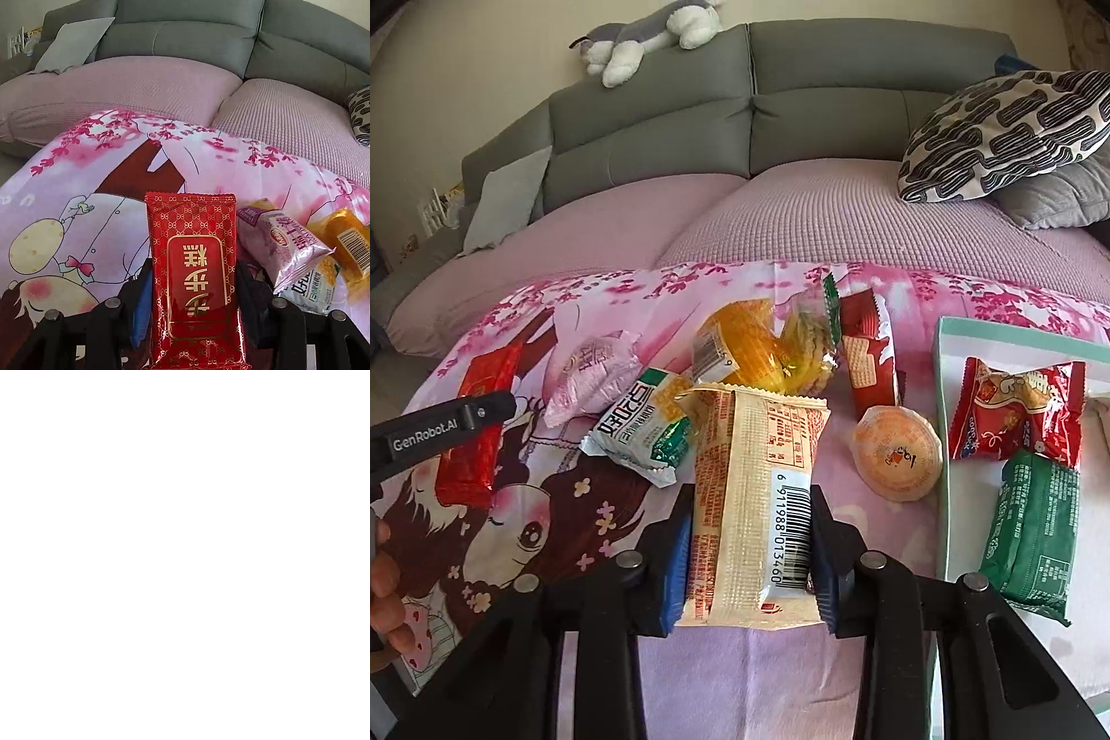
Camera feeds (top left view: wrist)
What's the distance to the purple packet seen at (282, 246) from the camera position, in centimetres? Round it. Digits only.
13

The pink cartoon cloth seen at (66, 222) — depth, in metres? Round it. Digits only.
0.18

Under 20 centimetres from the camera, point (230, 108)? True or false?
false

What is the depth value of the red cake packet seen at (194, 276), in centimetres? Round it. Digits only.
10

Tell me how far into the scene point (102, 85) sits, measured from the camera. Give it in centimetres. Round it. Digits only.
52

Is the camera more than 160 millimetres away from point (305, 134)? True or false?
true

